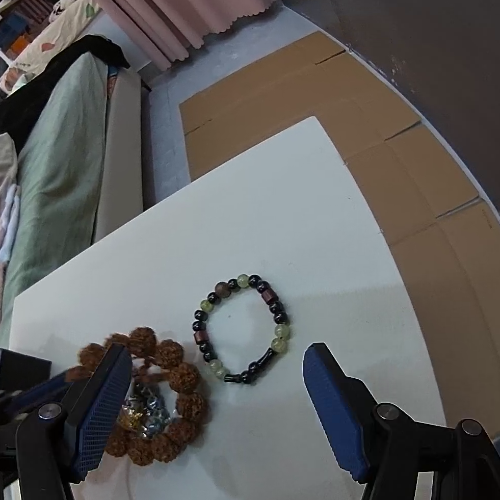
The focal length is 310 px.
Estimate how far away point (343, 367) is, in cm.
14.7
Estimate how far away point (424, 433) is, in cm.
6.0
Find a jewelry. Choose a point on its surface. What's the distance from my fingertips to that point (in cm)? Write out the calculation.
Where the fingertips would meet: pixel (216, 354), depth ≈ 12.9 cm
Jewelry: pixel (225, 288), depth ≈ 20.1 cm
Forward = object depth - fingertip depth = 20.1 - 12.9 = 7.2 cm
Right of the fingertips ≈ 0.6 cm
Down from the fingertips ≈ -2.3 cm
Distance = √(forward² + right² + down²) = √(7.2² + 0.6² + (-2.3)²) = 7.6 cm
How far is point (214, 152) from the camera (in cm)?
96.8
